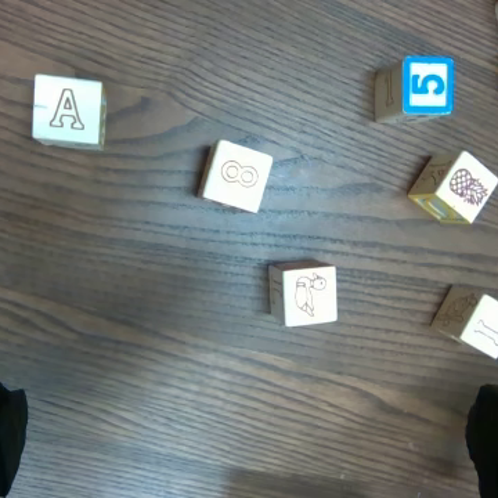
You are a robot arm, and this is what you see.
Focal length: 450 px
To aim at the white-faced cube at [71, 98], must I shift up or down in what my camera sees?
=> up
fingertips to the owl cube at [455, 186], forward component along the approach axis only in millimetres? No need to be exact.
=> 170
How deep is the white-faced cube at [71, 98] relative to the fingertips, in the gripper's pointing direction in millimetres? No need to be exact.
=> 148
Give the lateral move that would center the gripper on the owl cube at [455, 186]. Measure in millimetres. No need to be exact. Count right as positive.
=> 126
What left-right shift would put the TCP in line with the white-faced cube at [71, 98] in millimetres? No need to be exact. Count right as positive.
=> -74
